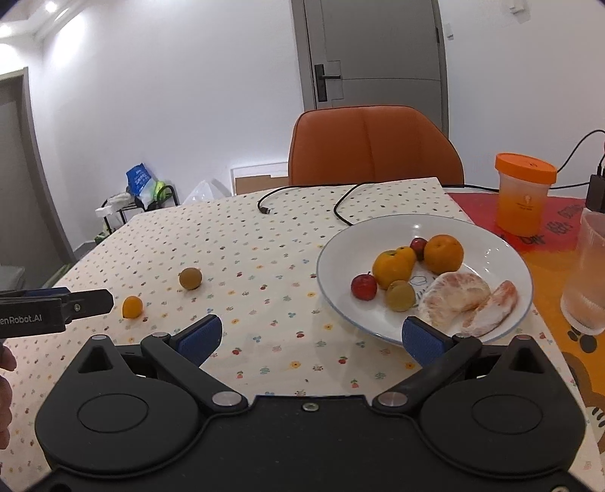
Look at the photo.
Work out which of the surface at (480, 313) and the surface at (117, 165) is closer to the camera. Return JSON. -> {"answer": "surface at (480, 313)"}
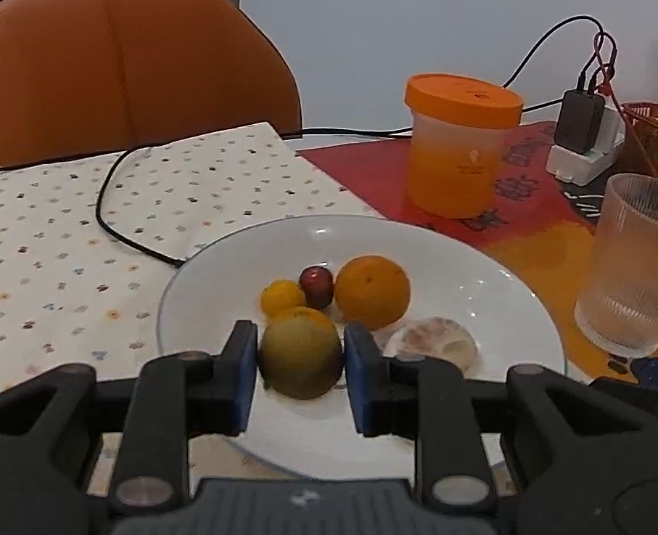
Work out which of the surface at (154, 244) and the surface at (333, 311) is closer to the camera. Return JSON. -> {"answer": "surface at (333, 311)"}
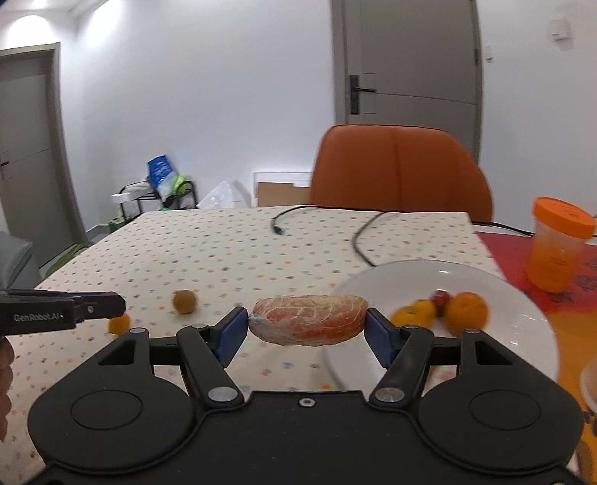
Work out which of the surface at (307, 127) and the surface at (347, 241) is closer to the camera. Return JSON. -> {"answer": "surface at (347, 241)"}
